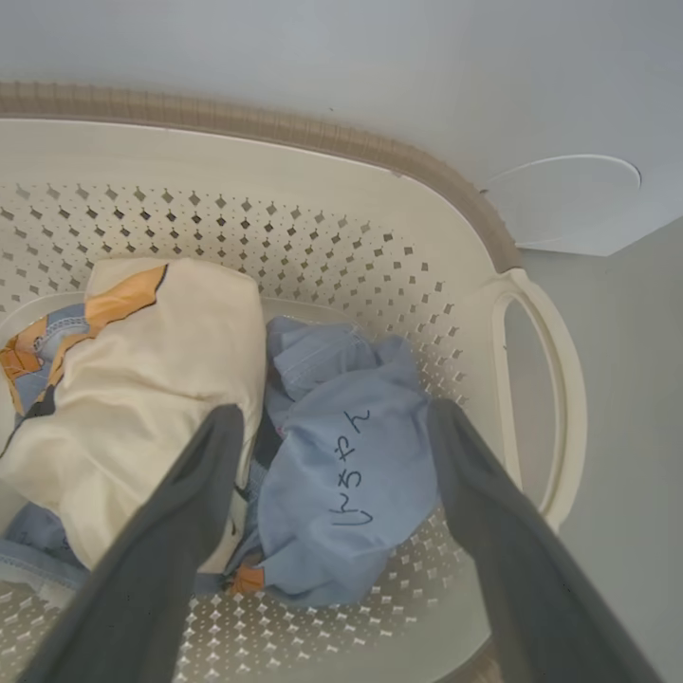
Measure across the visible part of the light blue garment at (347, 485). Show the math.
Physical span ≈ 12.7 cm
Edges: (341, 603), (356, 333)
Span in pixels = sqrt((356 - 341)^2 + (603 - 333)^2) = 270 px
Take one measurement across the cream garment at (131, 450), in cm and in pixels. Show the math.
Physical span ≈ 15.0 cm
Edges: (78, 558), (222, 268)
Span in pixels = sqrt((222 - 78)^2 + (558 - 268)^2) = 324 px
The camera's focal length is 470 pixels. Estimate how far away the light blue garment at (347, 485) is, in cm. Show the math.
Depth = focal length * physical span / span in pixels = 470 * 12.7 / 270 = 22.1 cm
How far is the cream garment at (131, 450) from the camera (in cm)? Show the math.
Depth = focal length * physical span / span in pixels = 470 * 15.0 / 324 = 21.8 cm
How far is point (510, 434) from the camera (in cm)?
20.0
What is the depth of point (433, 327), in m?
0.244
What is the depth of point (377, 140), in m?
0.218
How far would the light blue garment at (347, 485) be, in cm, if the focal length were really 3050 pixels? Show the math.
Depth = focal length * physical span / span in pixels = 3050 * 12.7 / 270 = 143.5 cm
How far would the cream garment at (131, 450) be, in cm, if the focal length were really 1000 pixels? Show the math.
Depth = focal length * physical span / span in pixels = 1000 * 15.0 / 324 = 46.3 cm
